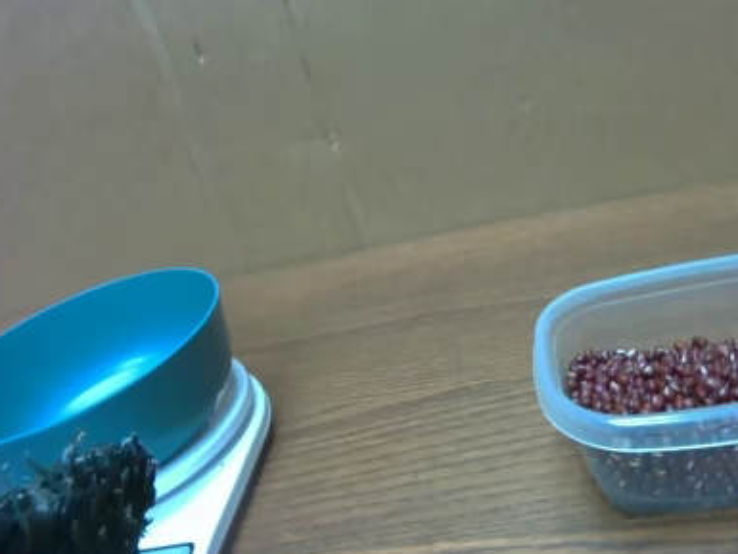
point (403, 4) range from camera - 54.3 cm
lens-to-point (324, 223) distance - 65.6 cm
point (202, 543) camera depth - 33.5 cm
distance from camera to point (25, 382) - 43.8 cm
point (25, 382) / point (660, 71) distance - 55.0 cm
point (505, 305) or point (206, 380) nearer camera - Point (206, 380)
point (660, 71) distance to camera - 52.3 cm
